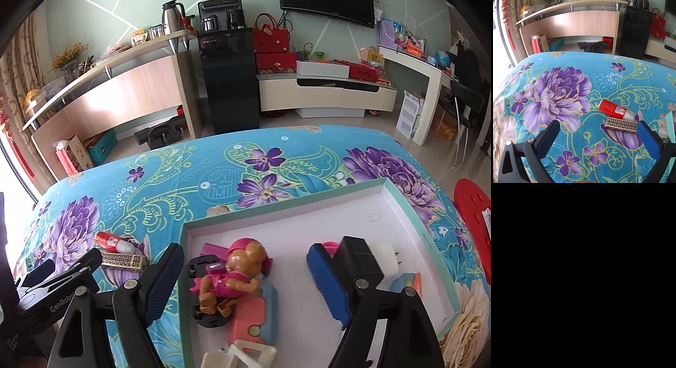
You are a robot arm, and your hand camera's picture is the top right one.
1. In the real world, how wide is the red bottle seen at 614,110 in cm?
2.5 cm
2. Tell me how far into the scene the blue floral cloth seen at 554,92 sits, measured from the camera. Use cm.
21.5 cm
